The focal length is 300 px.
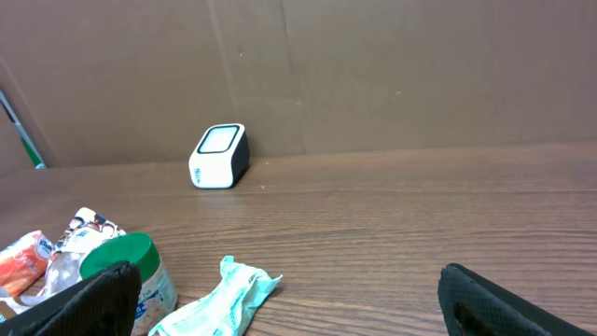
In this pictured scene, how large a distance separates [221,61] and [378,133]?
0.35m

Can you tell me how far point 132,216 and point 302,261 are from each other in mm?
342

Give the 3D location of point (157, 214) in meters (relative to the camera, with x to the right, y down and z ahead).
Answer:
(-0.240, 0.082, 0.521)

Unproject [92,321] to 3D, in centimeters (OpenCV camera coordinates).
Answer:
(-5.1, 3.9, 7.5)

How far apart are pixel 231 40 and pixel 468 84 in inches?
17.34

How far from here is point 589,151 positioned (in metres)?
0.48

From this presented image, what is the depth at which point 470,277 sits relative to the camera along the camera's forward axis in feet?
0.26

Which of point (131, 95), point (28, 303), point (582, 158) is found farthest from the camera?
point (131, 95)

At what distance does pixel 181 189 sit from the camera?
0.60 meters

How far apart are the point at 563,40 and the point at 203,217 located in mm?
622

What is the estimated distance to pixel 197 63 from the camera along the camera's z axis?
0.63 metres

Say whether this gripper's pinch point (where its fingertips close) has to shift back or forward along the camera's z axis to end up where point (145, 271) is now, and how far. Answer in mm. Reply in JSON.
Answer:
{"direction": "forward", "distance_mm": 191}

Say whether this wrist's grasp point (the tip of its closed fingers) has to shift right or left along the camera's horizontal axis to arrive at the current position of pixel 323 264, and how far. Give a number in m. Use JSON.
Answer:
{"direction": "right", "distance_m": 0.032}

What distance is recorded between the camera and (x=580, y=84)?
47.8cm

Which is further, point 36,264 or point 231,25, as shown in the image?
point 231,25

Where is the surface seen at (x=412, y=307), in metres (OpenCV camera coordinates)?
(0.111, 0.133, 0.284)

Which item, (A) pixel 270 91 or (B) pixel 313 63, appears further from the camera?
(A) pixel 270 91

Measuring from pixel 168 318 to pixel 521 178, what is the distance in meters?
0.49

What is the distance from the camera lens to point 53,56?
71.6cm

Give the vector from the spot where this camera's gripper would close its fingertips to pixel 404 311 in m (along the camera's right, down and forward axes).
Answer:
(0.102, 0.101, 0.187)

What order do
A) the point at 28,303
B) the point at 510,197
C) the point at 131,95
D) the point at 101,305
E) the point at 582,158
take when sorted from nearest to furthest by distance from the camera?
1. the point at 101,305
2. the point at 28,303
3. the point at 510,197
4. the point at 582,158
5. the point at 131,95

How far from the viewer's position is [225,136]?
23.34 inches

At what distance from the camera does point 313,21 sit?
21.02 inches

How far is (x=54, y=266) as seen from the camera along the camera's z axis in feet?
1.24

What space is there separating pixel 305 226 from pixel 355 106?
0.28m

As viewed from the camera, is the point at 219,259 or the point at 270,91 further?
the point at 270,91

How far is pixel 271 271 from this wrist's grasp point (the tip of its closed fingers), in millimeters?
278
